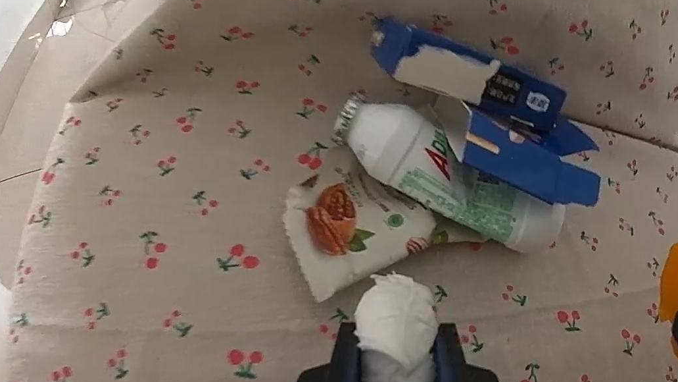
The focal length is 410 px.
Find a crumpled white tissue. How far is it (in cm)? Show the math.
Pixel: (398, 329)
Edge pixels: (359, 348), (431, 352)
Size in pixels = √((431 - 359)² + (352 - 348)²) = 72 px
Actual size ≈ 2.0 cm
Distance from the camera = focal length × actual size / size in pixels = 410 × 2.0 / 72 = 11.4 cm
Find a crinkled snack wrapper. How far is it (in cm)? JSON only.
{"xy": [342, 230], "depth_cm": 17.3}
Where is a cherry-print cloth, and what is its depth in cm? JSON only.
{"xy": [164, 99], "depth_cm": 19.8}
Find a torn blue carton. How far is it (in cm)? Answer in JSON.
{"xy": [480, 85], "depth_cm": 17.1}
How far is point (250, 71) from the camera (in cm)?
21.7
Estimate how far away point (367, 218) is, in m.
0.181
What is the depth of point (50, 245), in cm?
14.1
